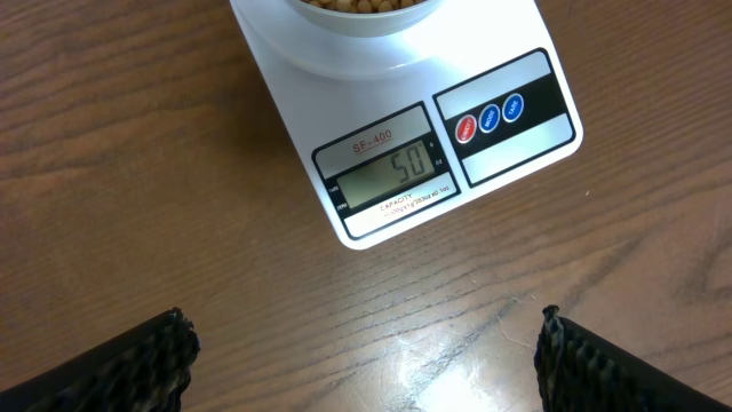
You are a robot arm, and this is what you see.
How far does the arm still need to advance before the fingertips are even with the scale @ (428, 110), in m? about 0.134 m
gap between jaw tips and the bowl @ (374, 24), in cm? about 12.1 cm
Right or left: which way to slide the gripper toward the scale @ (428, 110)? right
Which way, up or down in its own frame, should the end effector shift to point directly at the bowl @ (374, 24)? up
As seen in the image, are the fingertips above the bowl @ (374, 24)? no
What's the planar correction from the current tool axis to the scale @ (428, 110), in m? 0.033 m right; 0.030 m up
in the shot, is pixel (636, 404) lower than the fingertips yes
